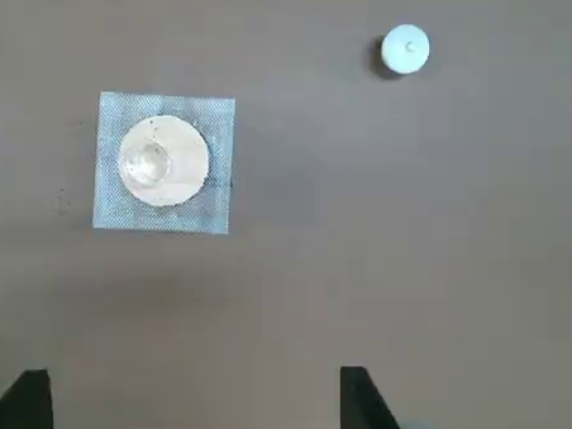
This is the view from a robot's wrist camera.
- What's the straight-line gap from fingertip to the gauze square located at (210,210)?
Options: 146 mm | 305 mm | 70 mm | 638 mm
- 305 mm
